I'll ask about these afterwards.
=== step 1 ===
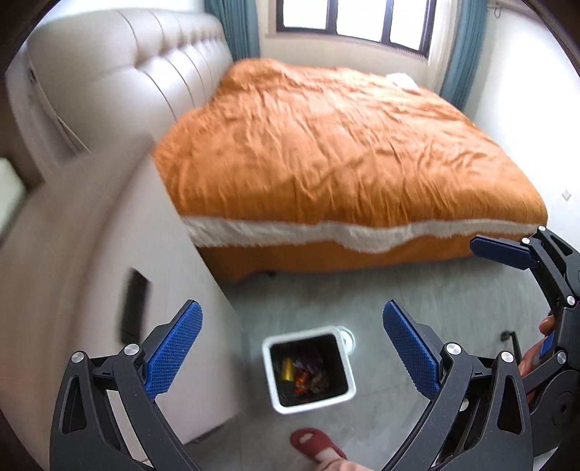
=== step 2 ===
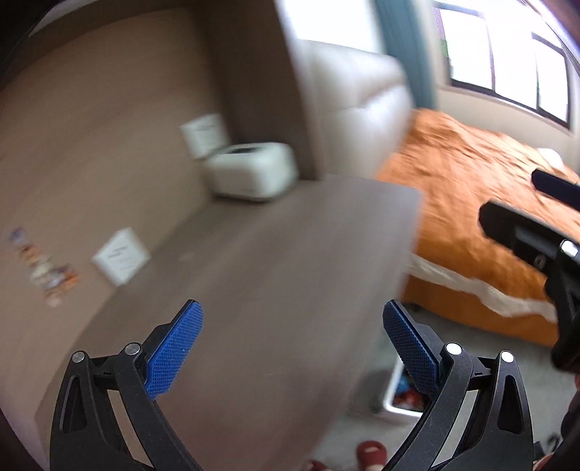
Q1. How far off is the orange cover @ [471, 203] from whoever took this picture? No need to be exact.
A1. 659 mm

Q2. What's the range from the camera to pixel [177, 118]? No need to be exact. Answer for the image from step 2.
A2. 365 mm

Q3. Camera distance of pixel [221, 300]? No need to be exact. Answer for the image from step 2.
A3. 282 mm

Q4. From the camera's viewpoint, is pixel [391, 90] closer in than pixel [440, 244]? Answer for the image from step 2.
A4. no

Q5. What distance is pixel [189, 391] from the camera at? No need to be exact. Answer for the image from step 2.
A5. 191 mm

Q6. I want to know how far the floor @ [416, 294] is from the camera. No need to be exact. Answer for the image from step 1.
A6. 913 mm

